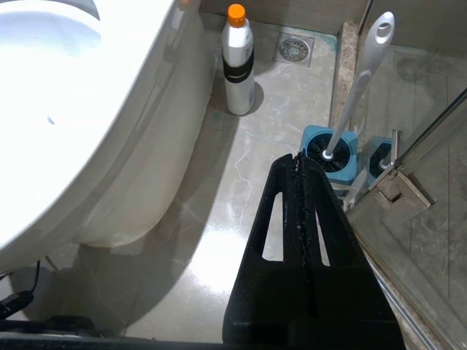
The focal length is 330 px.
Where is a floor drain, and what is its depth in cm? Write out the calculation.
Pixel: (294, 46)
Edges: (276, 46), (311, 52)
Apparent size = √((311 - 276)² + (52 - 46)²) = 36 px
Real size ≈ 9.7 cm
Distance = focal length × real size / apparent size = 330 × 9.7 / 36 = 88.9 cm
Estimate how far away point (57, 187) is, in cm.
31.3
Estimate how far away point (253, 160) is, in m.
0.757
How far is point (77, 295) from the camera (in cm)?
63.8
